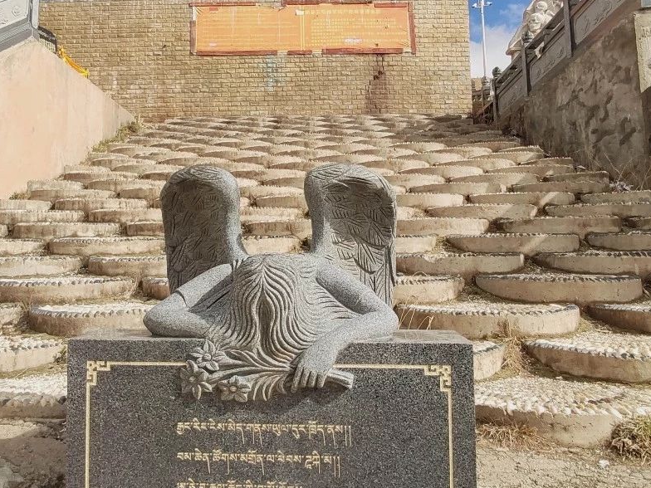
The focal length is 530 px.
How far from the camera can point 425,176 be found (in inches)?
243

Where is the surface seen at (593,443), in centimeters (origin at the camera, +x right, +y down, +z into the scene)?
(119, 89, 253)

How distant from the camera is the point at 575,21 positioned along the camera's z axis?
7.33m

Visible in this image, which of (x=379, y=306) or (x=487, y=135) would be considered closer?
(x=379, y=306)

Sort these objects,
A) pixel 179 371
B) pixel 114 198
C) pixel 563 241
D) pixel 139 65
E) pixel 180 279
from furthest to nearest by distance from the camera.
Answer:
pixel 139 65, pixel 114 198, pixel 563 241, pixel 180 279, pixel 179 371

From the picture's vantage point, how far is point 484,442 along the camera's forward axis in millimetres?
2526

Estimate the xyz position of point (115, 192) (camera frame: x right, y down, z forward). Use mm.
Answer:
(-2435, -604, 5975)

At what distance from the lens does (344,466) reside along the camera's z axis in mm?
1863

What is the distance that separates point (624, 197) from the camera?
5.51 m

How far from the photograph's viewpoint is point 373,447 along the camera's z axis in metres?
1.86

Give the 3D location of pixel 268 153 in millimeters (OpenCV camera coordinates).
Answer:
(-829, -1306, 7572)

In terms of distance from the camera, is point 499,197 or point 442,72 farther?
point 442,72

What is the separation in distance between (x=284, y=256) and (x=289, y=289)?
0.17 metres

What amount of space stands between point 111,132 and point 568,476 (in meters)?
8.64

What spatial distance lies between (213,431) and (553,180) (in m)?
5.40

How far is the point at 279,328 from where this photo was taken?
6.17ft

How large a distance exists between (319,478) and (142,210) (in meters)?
4.03

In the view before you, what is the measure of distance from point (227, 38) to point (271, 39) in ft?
3.56

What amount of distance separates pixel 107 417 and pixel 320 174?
125 centimetres

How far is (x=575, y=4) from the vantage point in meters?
7.40

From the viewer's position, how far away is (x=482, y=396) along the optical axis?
2.79 metres

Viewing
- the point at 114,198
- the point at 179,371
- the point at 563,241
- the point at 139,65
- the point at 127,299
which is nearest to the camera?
the point at 179,371

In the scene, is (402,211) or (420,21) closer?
(402,211)
